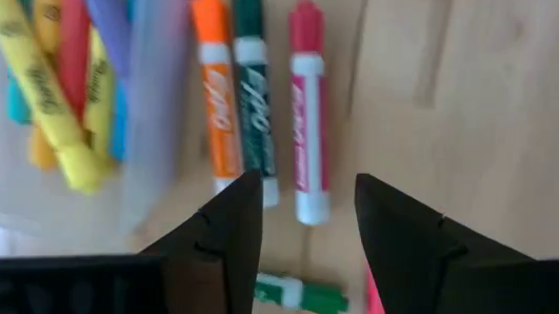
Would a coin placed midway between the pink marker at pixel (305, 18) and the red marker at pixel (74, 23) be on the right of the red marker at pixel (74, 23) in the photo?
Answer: yes
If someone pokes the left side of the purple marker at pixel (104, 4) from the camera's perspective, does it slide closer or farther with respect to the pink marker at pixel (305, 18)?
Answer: closer
